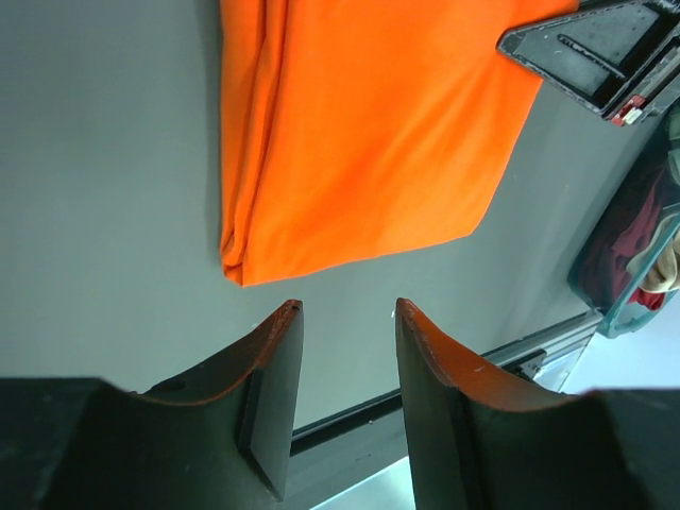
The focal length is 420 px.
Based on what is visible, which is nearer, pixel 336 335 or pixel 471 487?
pixel 471 487

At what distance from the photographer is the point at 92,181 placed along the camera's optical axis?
18.8 cm

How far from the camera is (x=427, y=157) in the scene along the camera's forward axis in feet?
0.902

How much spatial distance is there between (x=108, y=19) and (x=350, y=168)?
133mm

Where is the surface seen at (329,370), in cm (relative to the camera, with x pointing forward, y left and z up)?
(37.5, 1.4, -10.3)

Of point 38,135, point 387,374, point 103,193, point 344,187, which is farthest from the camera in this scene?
point 387,374

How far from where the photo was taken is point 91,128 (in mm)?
177

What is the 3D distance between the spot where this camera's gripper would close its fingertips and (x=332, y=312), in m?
0.188

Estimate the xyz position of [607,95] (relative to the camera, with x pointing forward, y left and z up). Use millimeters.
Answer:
(264, -168, 103)

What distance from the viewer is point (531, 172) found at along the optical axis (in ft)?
1.304

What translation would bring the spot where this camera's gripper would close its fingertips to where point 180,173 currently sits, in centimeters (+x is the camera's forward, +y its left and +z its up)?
(5.9, 8.4, 6.1)

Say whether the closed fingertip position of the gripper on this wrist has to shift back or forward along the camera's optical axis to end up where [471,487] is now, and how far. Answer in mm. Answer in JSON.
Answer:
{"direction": "back", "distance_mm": 85}

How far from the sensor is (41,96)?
162 mm

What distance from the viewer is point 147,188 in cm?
20.3

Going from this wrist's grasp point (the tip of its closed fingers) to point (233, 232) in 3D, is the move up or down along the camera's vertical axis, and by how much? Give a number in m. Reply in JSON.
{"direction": "up", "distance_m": 0.032}

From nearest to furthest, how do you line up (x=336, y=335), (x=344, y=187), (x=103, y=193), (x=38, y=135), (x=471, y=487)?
(x=471, y=487) < (x=38, y=135) < (x=103, y=193) < (x=344, y=187) < (x=336, y=335)

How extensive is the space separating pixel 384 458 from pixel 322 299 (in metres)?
0.326

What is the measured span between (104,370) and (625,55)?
0.367 m

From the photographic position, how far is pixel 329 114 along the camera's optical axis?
0.217 meters

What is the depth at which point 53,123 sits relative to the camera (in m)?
0.169

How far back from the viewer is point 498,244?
1.425ft

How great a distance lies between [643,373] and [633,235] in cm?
40.8

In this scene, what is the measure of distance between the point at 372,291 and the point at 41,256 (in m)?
0.231

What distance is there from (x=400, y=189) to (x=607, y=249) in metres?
0.413

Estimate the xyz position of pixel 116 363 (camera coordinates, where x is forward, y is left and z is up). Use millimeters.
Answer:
(244, 136, -64)

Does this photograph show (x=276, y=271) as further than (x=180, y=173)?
Yes

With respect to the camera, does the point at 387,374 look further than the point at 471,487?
Yes
